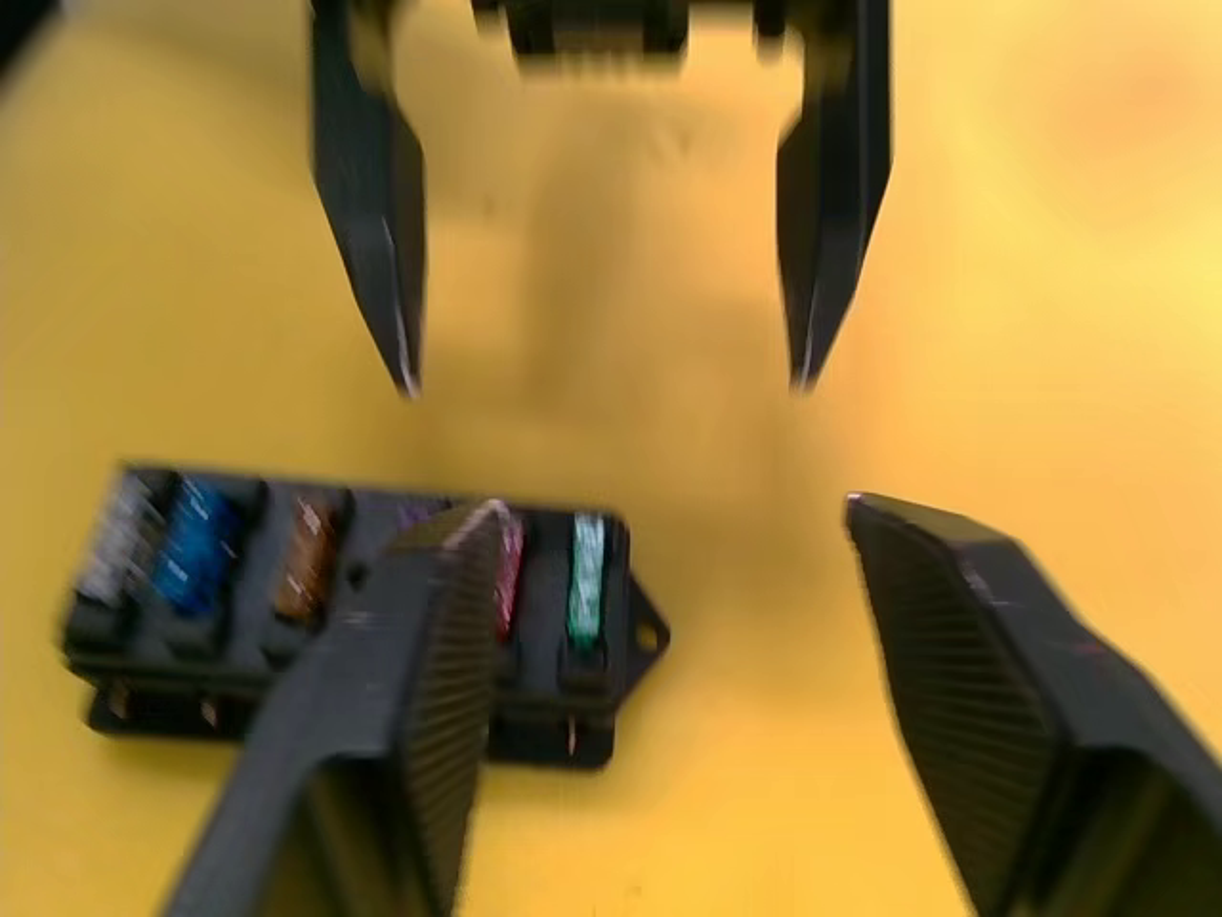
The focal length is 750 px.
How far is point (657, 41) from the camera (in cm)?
14.7
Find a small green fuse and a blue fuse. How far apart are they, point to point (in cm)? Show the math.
Small green fuse: pixel (587, 526), depth ≈ 13.9 cm
Blue fuse: pixel (205, 520), depth ≈ 13.2 cm
Gap in the image plane ≈ 6.8 cm
Depth gap = 13.9 - 13.2 = 0.7 cm
Straight-line distance = √(gap in the image plane² + depth gap²) = √(6.8² + 0.7²) = 6.8 cm
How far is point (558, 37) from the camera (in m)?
0.14
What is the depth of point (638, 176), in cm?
20.4
